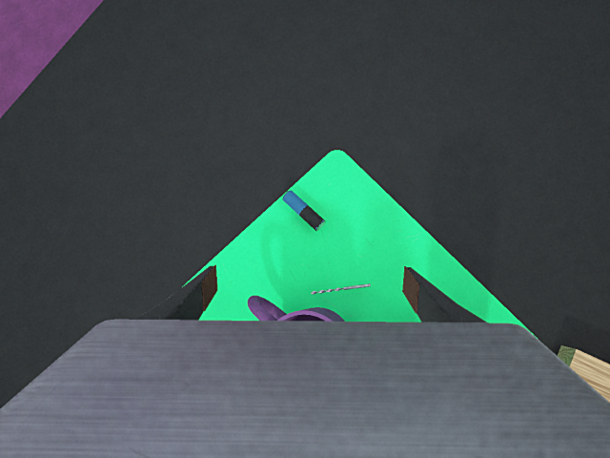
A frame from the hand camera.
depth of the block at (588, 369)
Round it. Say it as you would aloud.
twenty-eight centimetres
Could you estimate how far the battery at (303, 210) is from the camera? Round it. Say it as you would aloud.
thirty-five centimetres
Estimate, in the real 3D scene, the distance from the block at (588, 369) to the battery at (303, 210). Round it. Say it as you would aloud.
twenty-eight centimetres
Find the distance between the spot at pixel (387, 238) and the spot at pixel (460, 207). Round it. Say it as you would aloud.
eight centimetres
